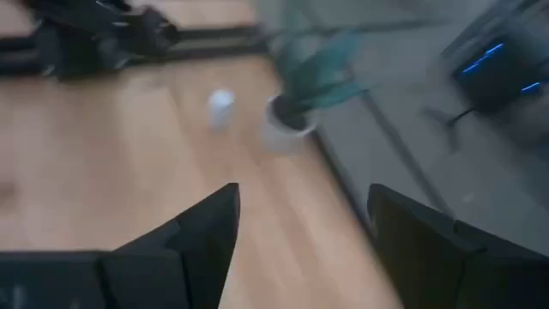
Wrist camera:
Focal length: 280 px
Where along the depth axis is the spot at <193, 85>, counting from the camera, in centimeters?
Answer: Its depth is about 55.0 cm.
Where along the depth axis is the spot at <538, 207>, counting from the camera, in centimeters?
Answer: Its depth is about 212.8 cm.
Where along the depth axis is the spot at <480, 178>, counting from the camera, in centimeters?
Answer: Its depth is about 207.2 cm.
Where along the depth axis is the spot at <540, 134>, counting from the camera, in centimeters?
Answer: Its depth is about 244.1 cm.
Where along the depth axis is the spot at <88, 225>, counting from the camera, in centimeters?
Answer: Its depth is about 38.6 cm.
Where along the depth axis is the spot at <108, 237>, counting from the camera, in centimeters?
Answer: Its depth is about 38.7 cm.
